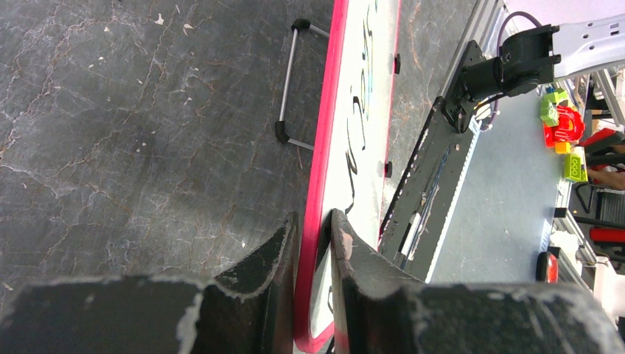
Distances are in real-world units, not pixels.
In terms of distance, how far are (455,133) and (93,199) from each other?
0.536 metres

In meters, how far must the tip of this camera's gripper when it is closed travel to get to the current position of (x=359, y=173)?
0.063

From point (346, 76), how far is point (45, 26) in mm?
254

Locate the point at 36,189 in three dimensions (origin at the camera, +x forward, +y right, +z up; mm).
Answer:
(234, -208, -9)

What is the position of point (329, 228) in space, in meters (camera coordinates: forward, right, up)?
(0.132, 0.005, -0.021)

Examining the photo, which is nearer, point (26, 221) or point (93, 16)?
point (26, 221)

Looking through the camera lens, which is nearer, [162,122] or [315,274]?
[315,274]

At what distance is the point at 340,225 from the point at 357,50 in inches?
3.91

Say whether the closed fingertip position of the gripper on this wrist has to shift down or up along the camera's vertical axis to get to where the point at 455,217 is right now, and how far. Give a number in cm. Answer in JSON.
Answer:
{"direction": "down", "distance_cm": 5.0}

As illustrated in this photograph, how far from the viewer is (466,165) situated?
576 mm

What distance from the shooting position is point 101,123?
26.1cm

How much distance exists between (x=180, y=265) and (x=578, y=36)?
1.916 ft

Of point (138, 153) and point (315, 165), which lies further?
point (138, 153)

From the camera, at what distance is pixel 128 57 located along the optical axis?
0.907 feet

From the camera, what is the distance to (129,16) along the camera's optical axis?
0.279m

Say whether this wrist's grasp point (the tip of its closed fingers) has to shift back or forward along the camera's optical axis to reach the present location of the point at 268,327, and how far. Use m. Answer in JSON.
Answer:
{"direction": "back", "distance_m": 0.091}

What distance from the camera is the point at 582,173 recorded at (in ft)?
2.877

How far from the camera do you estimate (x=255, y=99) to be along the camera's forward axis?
1.130 feet

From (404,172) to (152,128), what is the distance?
13.63 inches

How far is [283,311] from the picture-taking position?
0.078 m

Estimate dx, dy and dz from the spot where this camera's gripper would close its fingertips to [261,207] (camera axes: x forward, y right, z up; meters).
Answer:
(0.189, -0.058, -0.013)

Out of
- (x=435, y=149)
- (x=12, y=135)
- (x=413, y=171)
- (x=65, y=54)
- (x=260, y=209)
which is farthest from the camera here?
(x=435, y=149)

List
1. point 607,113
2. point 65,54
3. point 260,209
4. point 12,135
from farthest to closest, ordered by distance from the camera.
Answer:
1. point 607,113
2. point 260,209
3. point 65,54
4. point 12,135

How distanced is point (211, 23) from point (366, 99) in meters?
0.205

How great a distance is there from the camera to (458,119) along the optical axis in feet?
1.840

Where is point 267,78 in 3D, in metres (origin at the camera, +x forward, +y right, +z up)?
(0.356, -0.055, 0.111)

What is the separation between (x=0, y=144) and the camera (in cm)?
22.5
